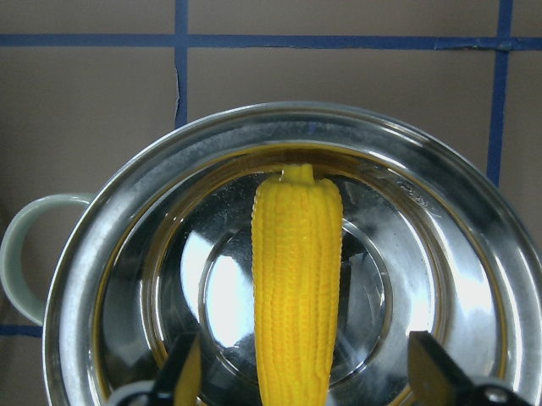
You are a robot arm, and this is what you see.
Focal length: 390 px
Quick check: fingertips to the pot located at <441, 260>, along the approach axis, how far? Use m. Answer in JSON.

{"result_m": 0.072}

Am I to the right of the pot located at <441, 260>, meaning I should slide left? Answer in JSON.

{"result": false}

